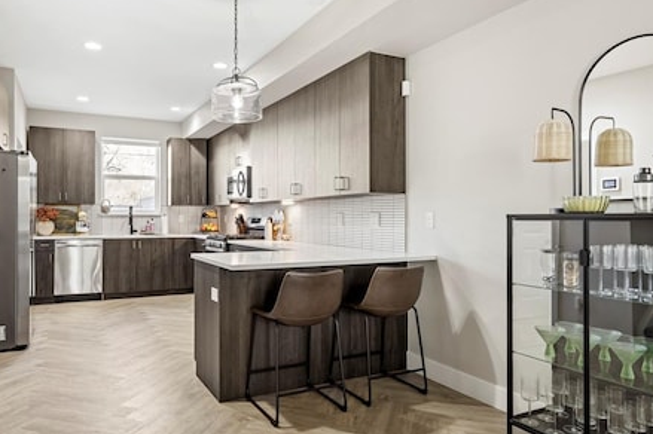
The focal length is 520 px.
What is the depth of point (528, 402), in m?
2.74
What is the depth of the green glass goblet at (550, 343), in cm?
266.2
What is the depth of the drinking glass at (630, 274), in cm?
228.7
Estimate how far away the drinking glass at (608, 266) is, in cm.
236.3
